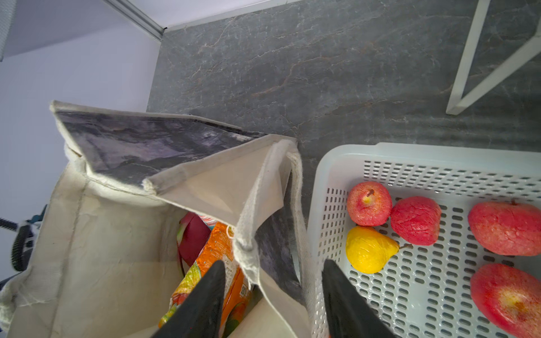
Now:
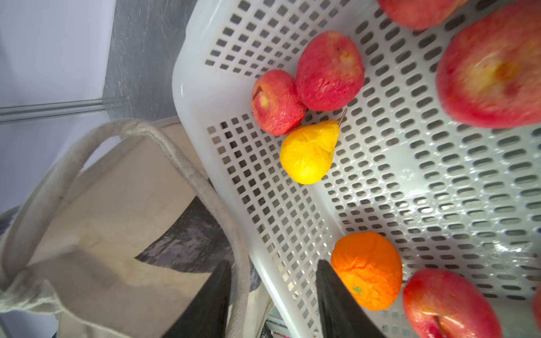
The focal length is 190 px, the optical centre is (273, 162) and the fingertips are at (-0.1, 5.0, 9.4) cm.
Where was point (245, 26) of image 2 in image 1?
[406, 168]
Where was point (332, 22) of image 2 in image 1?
[431, 192]
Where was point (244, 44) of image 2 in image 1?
[391, 169]
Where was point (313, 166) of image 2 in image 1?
[376, 265]
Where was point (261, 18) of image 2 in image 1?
[417, 172]
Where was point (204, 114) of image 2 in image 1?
[331, 178]
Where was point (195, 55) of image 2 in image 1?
[370, 155]
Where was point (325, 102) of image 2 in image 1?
[413, 238]
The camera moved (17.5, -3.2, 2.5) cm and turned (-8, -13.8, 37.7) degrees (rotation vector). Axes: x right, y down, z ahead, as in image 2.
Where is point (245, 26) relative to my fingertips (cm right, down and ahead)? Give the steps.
In image 1: (406, 168)
Lens distortion: small
Corrected for the turn = (406, 168) rotated by (8, 13.8, -37.7) degrees = (451, 18)
Disparity in x = 451 − 245 = 206 px
Pixels from centre = 451 − 273 = 178 px
Depth = (focal length × move right − pixels from centre × move ahead) / disparity = (190 × 17.5 − 178 × 2.5) / 206 = (3325 − 445) / 206 = 2880 / 206 = 14.0 cm
Right of the camera ≈ -2.1 cm
Down from the camera ≈ -9.4 cm
Offset = (right, down, depth) − fingertips = (-2.1, -9.4, 14.0) − (-0.1, 5.0, 9.4) = (-2.0, -14.4, 4.6) cm
Is that point where the fingertips would close? no
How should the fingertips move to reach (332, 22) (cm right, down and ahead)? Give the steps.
In image 1: (431, 192)
Lens distortion: small
Corrected for the turn = (431, 192) rotated by (8, 13.8, -37.7) degrees = (503, 18)
Disparity in x = 503 − 332 = 171 px
Pixels from centre = 503 − 273 = 230 px
Depth = (focal length × move right − pixels from centre × move ahead) / disparity = (190 × 17.5 − 230 × 2.5) / 171 = (3325 − 575) / 171 = 2750 / 171 = 16.1 cm
Right of the camera ≈ 5.0 cm
Down from the camera ≈ -11.2 cm
Offset = (right, down, depth) − fingertips = (5.0, -11.2, 16.1) − (-0.1, 5.0, 9.4) = (5.1, -16.2, 6.7) cm
Is that point where the fingertips would close? no
